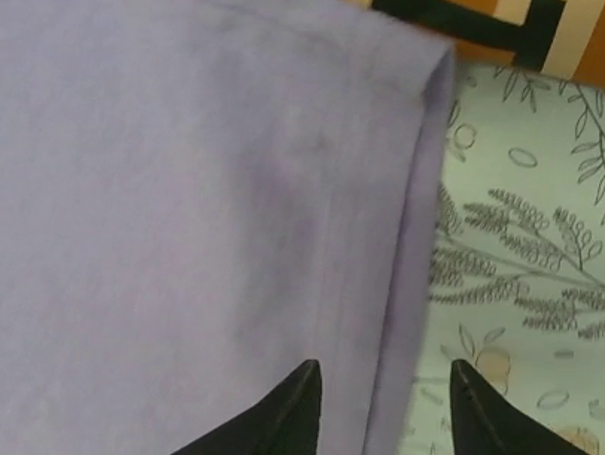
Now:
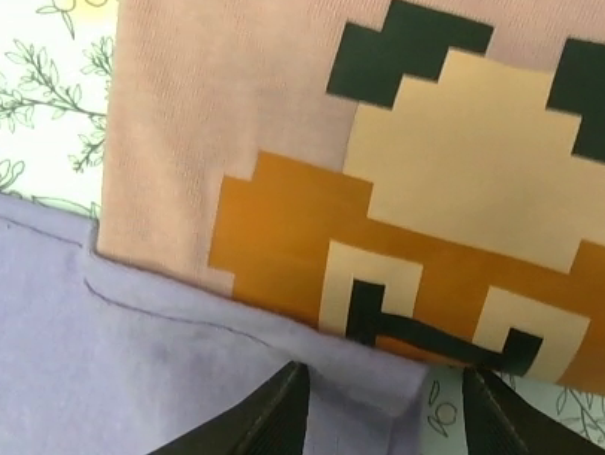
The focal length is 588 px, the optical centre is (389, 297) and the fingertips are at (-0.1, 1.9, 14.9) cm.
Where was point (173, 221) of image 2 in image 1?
out of view
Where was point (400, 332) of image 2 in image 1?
[422, 13]
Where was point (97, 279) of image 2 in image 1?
out of view
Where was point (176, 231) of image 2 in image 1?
out of view
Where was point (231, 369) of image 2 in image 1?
[258, 74]
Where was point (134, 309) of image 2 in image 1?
out of view
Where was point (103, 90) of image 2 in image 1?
out of view
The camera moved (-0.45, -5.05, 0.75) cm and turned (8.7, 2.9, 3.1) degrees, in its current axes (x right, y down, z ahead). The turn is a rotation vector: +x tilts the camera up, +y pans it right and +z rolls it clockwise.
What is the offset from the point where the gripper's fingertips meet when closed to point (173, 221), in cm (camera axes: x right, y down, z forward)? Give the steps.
Match in image 1: out of view, so can't triangulate
Estimated depth ≈ 13.0 cm
Right of the camera = (x - centre x) · depth / focal length = (173 - 389) · 13.0 / 588 = -4.8 cm
Down from the camera = (y - centre y) · depth / focal length = (221 - 297) · 13.0 / 588 = -1.7 cm
From the fingertips = (right, down, depth) - fingertips = (-4.8, -1.7, 13.0) - (-0.1, 1.9, 14.9) = (-4.7, -3.6, -1.9) cm
Is that point where the fingertips would close? no
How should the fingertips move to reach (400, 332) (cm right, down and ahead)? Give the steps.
Match in image 1: (422, 13)
Lens distortion: small
Corrected for the turn = (422, 13) rotated by (-8.7, -2.9, -3.1) degrees = (379, 116)
Parallax in y = 116 - 332 = -216 px
Pixels from centre = 116 - 297 = -181 px
Depth = (focal length · move down - pixels from centre · move ahead) / parallax = (588 · (-5.05) - (-181) · 0.75) / (-216) = (-2969.4 - (-135.75)) / (-216) = -2833.65 / (-216) = 13.1 cm
Right of the camera = (x - centre x) · depth / focal length = (400 - 389) · 13.1 / 588 = 0.2 cm
Down from the camera = (y - centre y) · depth / focal length = (332 - 297) · 13.1 / 588 = 0.8 cm
From the fingertips = (right, down, depth) - fingertips = (0.2, 0.8, 13.1) - (-0.1, 1.9, 14.9) = (0.3, -1.1, -1.8) cm
Is that point where the fingertips would close? no
